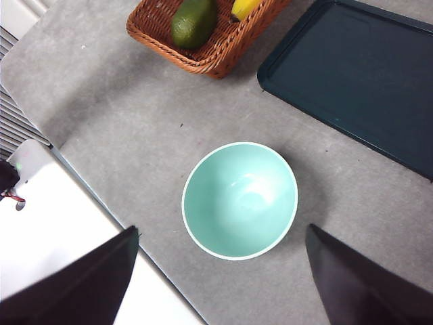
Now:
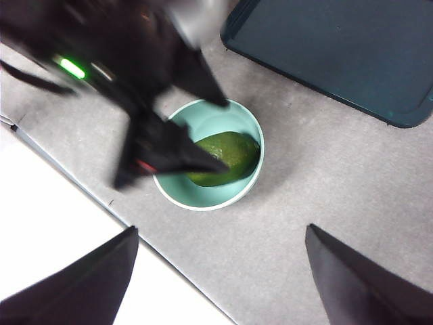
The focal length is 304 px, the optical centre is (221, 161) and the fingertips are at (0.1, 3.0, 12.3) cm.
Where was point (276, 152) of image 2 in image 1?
[308, 200]
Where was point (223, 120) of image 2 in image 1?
[255, 165]
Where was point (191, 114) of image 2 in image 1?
[223, 157]
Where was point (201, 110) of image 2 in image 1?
[233, 153]
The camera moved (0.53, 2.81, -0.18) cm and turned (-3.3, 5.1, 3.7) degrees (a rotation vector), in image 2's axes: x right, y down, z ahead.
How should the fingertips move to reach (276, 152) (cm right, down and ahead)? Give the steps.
Same point in image 1: (308, 200)
Lens distortion: small
Without the rotation = (308, 200) rotated by (3.3, -5.1, -3.7) degrees = (281, 177)
Shift in y = 177 - 152 = 25 px
Pixels from centre = 177 - 161 = 16 px
Depth = (focal length * move down - pixels from centre * move ahead) / shift = (304 * 2.81 - 16 * (-0.18)) / 25 = (854.24 - (-2.88)) / 25 = 857.12 / 25 = 34.3 cm
Right of the camera = (x - centre x) * depth / focal length = (276 - 221) * 34.3 / 304 = 6.2 cm
Down from the camera = (y - centre y) * depth / focal length = (152 - 161) * 34.3 / 304 = -1.0 cm
From the fingertips = (right, down, depth) - fingertips = (6.2, -1.0, 34.3) - (0.1, 3.0, 12.3) = (6.1, -4.0, 22.0) cm
Would the fingertips close on that exact spot? no
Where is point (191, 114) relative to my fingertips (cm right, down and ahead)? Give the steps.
Same point in image 1: (223, 157)
Lens distortion: small
Without the rotation = (223, 157) rotated by (3.3, -5.1, -3.7) degrees = (195, 140)
Shift in y = 140 - 114 = 26 px
Pixels from centre = 140 - 161 = -21 px
Depth = (focal length * move down - pixels from centre * move ahead) / shift = (304 * 2.81 - (-21) * (-0.18)) / 26 = (854.24 - 3.78) / 26 = 850.46 / 26 = 32.7 cm
Right of the camera = (x - centre x) * depth / focal length = (191 - 221) * 32.7 / 304 = -3.2 cm
Down from the camera = (y - centre y) * depth / focal length = (114 - 161) * 32.7 / 304 = -5.1 cm
From the fingertips = (right, down, depth) - fingertips = (-3.2, -5.1, 32.7) - (0.1, 3.0, 12.3) = (-3.3, -8.1, 20.4) cm
Would the fingertips close on that exact spot? no
